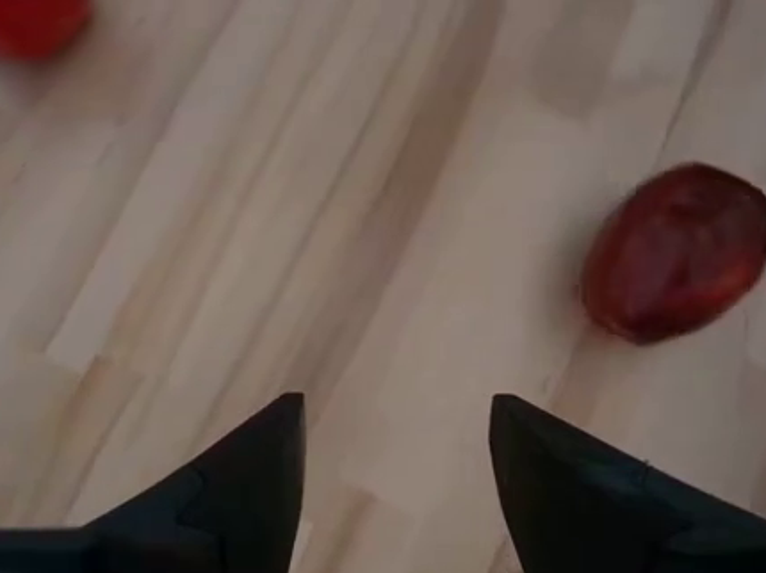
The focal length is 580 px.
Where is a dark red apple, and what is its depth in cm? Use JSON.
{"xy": [681, 250], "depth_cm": 26.2}
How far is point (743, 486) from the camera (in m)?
0.322
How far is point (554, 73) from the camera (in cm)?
33.9
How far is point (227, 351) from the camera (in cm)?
29.9
